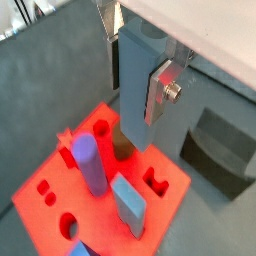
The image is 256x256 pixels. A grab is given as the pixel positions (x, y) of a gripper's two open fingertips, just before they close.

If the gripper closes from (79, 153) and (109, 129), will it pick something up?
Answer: No

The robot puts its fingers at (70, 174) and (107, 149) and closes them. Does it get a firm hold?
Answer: Yes

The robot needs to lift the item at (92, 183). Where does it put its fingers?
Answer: [[71, 173], [106, 149]]

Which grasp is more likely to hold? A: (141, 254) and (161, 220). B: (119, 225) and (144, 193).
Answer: B

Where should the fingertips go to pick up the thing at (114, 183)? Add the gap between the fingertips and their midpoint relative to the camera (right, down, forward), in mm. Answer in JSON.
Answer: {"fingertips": [[119, 222], [139, 190]], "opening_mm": 39, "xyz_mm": [6, 72, 195]}

